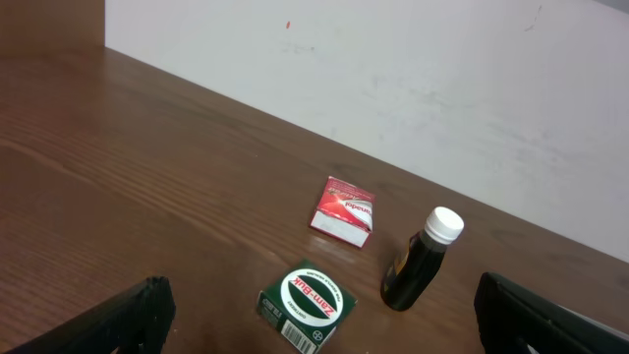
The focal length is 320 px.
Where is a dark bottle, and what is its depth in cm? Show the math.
Pixel: (411, 271)
Endpoints: (408, 249), (437, 271)
Size in the image = sqrt((437 - 408)^2 + (271 - 249)^2) = 36 px
Physical size: about 3.3 cm
Distance = focal length * physical size / size in the image = 320 * 3.3 / 36 = 29.3 cm
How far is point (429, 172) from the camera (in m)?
0.598
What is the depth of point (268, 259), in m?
0.322
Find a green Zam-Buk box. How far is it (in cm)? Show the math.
Pixel: (305, 304)
Endpoints: (279, 281), (333, 330)
Size in the image = sqrt((333 - 279)^2 + (330 - 281)^2) = 73 px
Physical size: about 5.9 cm
Distance = focal length * physical size / size in the image = 320 * 5.9 / 73 = 25.9 cm
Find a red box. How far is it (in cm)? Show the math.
Pixel: (344, 214)
Endpoints: (320, 201), (372, 222)
Size in the image = sqrt((372 - 320)^2 + (222 - 201)^2) = 56 px
Physical size: about 6.5 cm
Distance = focal length * physical size / size in the image = 320 * 6.5 / 56 = 37.1 cm
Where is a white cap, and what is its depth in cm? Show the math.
Pixel: (444, 222)
Endpoints: (429, 215), (457, 235)
Size in the image = sqrt((457 - 429)^2 + (235 - 215)^2) = 34 px
Physical size: about 2.9 cm
Distance = focal length * physical size / size in the image = 320 * 2.9 / 34 = 27.3 cm
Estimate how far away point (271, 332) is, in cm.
25.9
